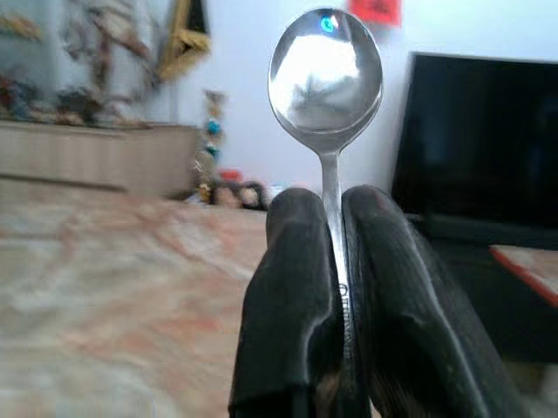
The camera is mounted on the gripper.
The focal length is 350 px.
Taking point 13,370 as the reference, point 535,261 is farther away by 50 cm.
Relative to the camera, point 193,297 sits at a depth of 50 cm.
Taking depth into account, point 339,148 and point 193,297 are 44 cm apart.
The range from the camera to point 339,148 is 12 cm.
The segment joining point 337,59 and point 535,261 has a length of 94 cm.
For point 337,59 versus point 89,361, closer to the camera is point 337,59.
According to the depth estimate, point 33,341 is 38 cm from the camera.
